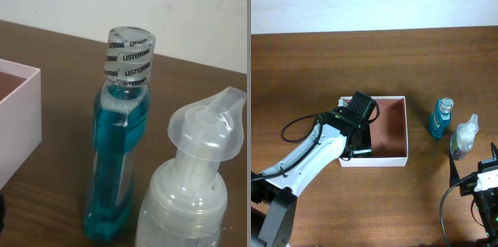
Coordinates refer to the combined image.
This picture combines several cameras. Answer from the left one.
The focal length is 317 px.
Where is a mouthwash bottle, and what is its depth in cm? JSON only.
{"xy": [119, 146], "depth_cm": 21.1}
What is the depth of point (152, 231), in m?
0.159
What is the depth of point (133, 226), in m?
0.282
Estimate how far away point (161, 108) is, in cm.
46.1
